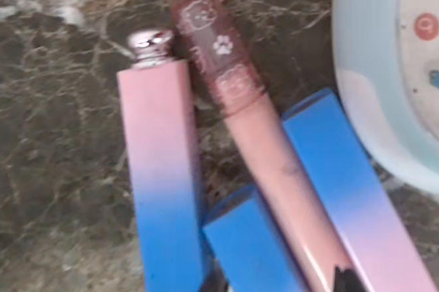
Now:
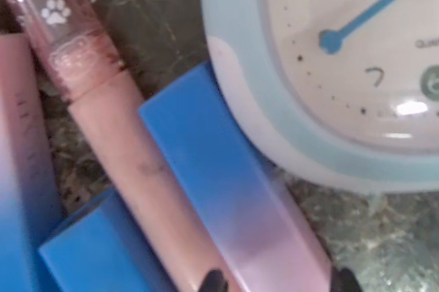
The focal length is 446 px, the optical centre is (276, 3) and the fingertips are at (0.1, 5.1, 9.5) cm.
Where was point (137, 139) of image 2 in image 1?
[281, 146]
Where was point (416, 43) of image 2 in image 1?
out of view
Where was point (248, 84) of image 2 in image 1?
[381, 107]
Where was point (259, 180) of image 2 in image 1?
[375, 184]
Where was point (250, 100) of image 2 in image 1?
[382, 119]
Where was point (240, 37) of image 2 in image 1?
[376, 72]
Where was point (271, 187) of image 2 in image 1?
[383, 191]
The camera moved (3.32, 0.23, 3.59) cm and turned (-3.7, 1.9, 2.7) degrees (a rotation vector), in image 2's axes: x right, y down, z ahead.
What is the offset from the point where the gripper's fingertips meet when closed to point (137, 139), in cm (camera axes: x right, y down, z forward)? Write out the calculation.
Same point in image 1: (281, 146)
Lens distortion: small
Without the rotation = (281, 146) rotated by (3.7, -1.9, -2.7) degrees = (272, 115)
Disparity in x = 272 − 137 = 135 px
Pixels from centre = 272 − 276 = -4 px
Depth = (focal length × move right − pixels from centre × move ahead) ÷ disparity = (446 × 3.32 − (-4) × 3.59) ÷ 135 = (1480.72 − (-14.36)) ÷ 135 = 1495.08 ÷ 135 = 11.1 cm
Right of the camera ≈ -3.4 cm
Down from the camera ≈ 3.1 cm
From the fingertips = (right, down, depth) − fingertips = (-3.4, 3.1, 11.1) − (0.1, 5.1, 9.5) = (-3.5, -2.0, 1.6) cm
Between the fingers? no
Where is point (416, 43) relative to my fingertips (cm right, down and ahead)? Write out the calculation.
Same point in image 1: out of view, so can't triangulate
Estimated depth ≈ 9.9 cm
Right of the camera = (x − centre x) × depth ÷ focal length = (416 − 276) × 9.9 ÷ 446 = 3.1 cm
Down from the camera = (y − centre y) × depth ÷ focal length = (43 − 3) × 9.9 ÷ 446 = 0.9 cm
From the fingertips = (right, down, depth) − fingertips = (3.1, 0.9, 9.9) − (0.1, 5.1, 9.5) = (3.0, -4.2, 0.4) cm
Between the fingers? no
